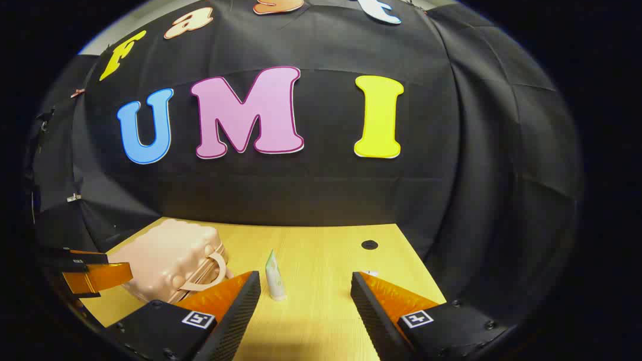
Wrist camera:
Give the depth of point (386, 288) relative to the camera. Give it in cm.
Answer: approximately 10.4 cm
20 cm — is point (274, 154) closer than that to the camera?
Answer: no
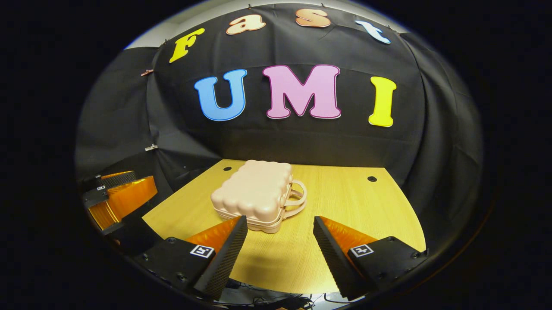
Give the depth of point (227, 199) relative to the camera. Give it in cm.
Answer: approximately 35.9 cm
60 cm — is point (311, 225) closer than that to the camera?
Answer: yes
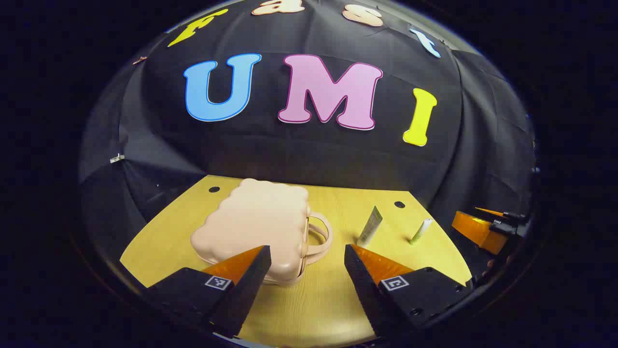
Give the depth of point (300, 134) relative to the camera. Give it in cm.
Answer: approximately 55.2 cm
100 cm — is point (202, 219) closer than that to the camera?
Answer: yes
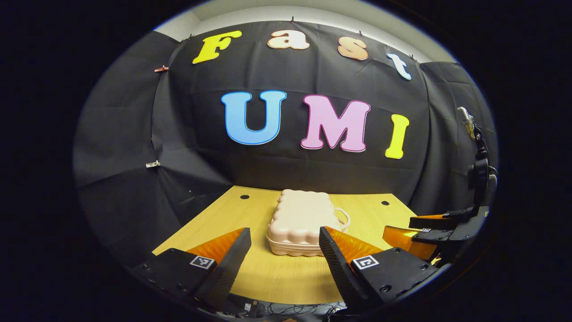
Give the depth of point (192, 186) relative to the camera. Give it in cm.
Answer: approximately 73.4 cm
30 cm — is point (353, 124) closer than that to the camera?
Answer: no
